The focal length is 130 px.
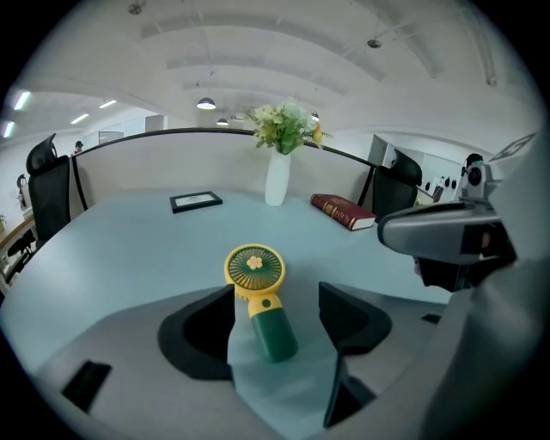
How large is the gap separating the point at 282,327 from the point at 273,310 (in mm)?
19

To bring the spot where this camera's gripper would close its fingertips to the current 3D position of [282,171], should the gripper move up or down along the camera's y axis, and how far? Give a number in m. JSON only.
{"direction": "up", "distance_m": 0.212}

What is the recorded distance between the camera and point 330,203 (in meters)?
0.444

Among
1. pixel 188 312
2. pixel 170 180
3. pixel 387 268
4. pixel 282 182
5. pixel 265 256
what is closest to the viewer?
pixel 188 312

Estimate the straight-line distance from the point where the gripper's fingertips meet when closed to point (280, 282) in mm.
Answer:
40

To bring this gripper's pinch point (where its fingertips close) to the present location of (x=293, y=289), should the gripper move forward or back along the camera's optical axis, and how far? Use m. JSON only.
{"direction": "forward", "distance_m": 0.066}

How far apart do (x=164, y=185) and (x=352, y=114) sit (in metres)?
4.881

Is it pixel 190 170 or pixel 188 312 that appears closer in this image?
pixel 188 312

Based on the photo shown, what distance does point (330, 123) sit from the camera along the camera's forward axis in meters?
3.814

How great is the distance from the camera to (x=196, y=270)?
0.572ft

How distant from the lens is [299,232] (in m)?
0.320

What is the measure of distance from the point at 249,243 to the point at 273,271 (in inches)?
4.41

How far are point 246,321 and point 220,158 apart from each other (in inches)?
21.72

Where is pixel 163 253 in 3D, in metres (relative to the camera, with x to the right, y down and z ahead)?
(-0.200, 0.056, 0.185)

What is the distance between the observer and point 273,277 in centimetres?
14.8

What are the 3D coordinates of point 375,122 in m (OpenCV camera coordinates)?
(2.614, -2.638, 2.431)

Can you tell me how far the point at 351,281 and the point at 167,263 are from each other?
312 mm

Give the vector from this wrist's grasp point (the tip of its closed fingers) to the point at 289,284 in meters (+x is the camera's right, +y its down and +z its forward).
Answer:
(0.011, 0.040, 0.073)

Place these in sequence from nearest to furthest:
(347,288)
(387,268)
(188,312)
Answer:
(188,312), (347,288), (387,268)

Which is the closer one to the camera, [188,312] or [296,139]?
[188,312]

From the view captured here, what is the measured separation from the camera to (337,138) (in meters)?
3.881

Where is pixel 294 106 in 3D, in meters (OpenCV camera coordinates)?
(0.042, -0.268, 0.242)

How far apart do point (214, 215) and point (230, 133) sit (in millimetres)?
351

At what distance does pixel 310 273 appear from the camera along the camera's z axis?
20.6cm

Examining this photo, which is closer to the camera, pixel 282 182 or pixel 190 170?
pixel 282 182

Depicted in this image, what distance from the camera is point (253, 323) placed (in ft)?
0.366

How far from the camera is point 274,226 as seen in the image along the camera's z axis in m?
0.327
